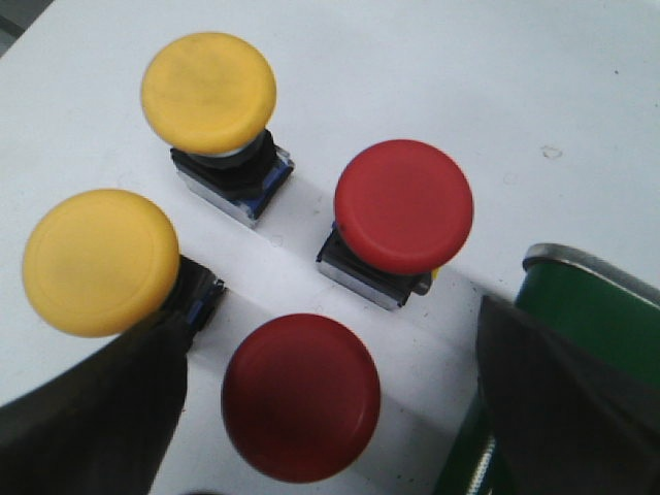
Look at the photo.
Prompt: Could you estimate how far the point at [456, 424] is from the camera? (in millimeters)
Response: Close to 191 mm.

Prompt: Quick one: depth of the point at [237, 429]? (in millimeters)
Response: About 118 mm.

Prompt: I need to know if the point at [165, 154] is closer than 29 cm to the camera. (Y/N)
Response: Y.

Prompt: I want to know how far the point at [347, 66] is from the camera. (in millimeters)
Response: Maybe 235 mm.

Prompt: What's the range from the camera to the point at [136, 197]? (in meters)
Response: 0.13 m or so.

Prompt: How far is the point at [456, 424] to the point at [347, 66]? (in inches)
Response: Best guess: 6 in.

